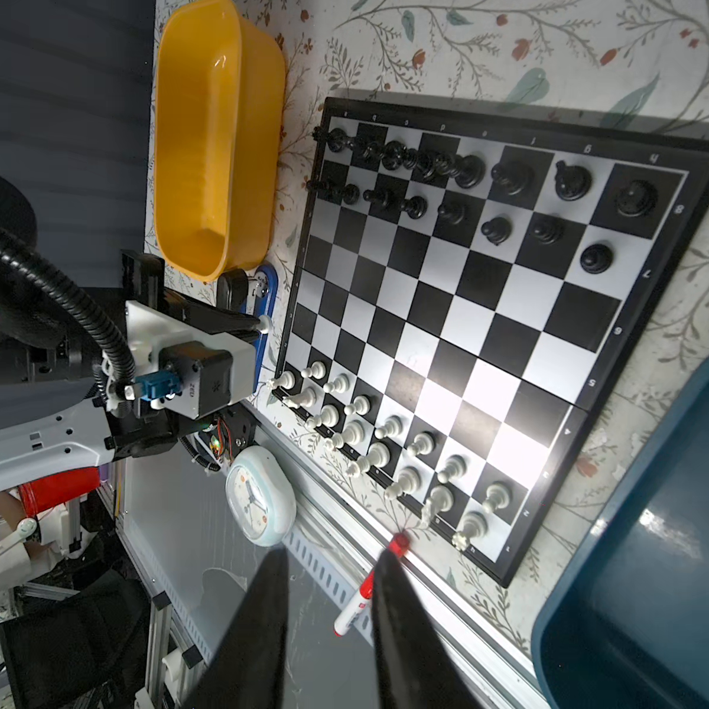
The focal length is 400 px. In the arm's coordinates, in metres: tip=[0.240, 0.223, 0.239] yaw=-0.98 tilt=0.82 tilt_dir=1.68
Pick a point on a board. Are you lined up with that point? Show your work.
Board: at (479, 338)
Going straight down, the gripper lands at: (560, 398)
Error right in the image: about -0.053 m
Error up in the image: about 0.032 m
Image right, in the arm's axes = (cos(yaw), sin(yaw)) = (cos(-0.98), sin(-0.98)) = (0.557, -0.830)
Image up, in the arm's axes = (-sin(yaw), cos(yaw)) = (0.830, 0.557)
Move = error right * image right + error up * image up = -0.053 * (0.557, -0.830) + 0.032 * (0.830, 0.557) = (-0.003, 0.062) m
New position = tip + move = (0.240, 0.223) + (-0.003, 0.062) = (0.237, 0.285) m
Length of the move = sqrt((-0.003)^2 + 0.062^2) = 0.062 m
Lined up (within 0.02 m)? 0.062 >= 0.02, so no
